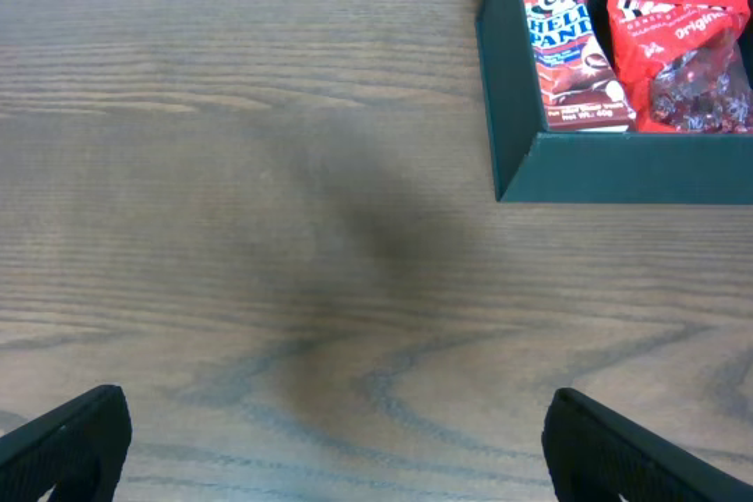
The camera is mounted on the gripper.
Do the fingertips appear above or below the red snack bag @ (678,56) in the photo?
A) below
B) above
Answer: A
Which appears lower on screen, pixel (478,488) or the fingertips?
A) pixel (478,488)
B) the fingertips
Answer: A
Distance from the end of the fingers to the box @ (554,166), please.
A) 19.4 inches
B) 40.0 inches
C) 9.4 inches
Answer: C
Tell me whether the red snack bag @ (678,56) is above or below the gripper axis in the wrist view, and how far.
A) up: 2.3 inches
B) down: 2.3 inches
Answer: A
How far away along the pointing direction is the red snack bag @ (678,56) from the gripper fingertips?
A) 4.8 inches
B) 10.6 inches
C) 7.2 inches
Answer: B
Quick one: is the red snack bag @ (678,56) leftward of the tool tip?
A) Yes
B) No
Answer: B
